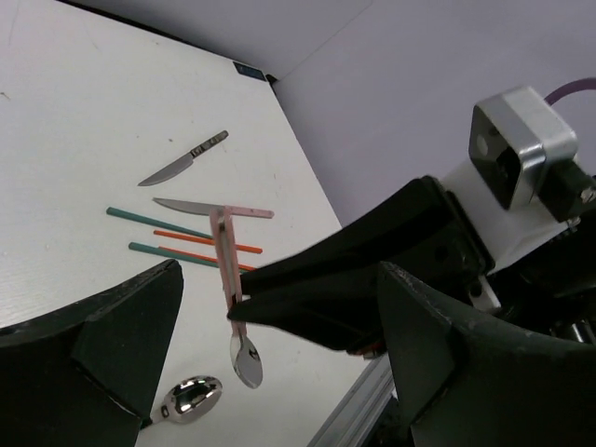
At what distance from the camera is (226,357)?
46.2 centimetres

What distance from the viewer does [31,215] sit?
1.175 feet

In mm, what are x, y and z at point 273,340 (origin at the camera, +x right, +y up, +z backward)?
(-26, -165, -533)

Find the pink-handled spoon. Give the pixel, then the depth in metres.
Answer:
(226,264), 0.164 metres

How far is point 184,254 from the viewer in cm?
47.8

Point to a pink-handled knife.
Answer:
(210, 208)

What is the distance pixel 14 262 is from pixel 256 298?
0.273 m

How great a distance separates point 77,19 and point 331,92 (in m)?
0.544

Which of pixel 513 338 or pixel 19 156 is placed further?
pixel 19 156

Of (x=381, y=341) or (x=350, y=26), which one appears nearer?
(x=381, y=341)

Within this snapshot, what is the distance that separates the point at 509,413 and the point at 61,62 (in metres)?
0.572

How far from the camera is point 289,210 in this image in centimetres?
71.5

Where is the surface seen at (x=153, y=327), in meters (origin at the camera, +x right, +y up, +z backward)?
(-0.045, -0.033, -0.120)

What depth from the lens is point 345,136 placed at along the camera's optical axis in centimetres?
87.6

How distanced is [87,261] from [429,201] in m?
0.349

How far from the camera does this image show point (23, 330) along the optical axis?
0.254ft

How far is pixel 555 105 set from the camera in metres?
0.638

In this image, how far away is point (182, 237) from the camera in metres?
0.485

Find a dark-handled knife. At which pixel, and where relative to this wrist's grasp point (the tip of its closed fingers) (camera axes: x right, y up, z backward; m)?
(182, 168), offset (-0.156, 0.104, -0.392)

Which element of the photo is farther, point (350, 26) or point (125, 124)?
point (350, 26)
